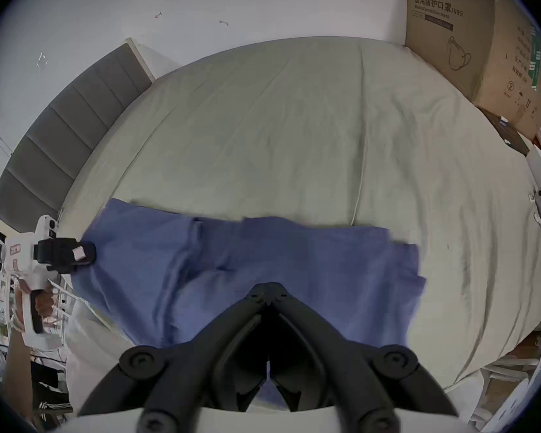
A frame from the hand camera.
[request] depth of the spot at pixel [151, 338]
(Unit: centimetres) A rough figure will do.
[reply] 16 centimetres.
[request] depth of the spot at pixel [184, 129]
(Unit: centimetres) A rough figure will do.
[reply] 35 centimetres.
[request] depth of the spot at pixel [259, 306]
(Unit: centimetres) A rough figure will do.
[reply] 8 centimetres.
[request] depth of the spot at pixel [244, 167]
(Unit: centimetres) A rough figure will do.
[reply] 25 centimetres.
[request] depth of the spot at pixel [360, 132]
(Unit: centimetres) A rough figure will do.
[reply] 24 centimetres.
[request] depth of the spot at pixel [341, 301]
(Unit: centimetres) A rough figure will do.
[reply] 14 centimetres.
